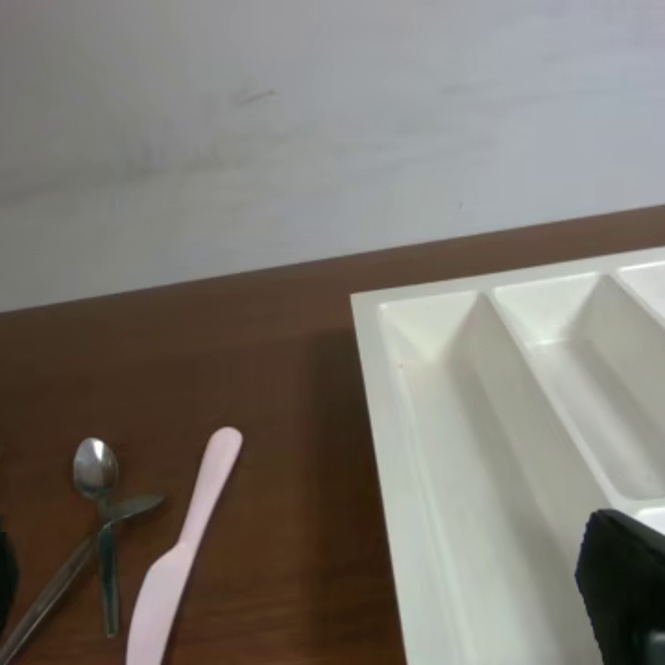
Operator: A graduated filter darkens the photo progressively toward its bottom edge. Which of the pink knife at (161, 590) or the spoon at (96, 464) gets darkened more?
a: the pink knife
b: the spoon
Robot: a
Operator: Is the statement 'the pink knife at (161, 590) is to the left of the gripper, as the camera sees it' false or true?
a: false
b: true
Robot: b
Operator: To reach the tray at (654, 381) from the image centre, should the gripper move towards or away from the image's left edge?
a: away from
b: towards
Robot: a
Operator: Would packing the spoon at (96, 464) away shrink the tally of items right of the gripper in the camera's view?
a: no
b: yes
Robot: a
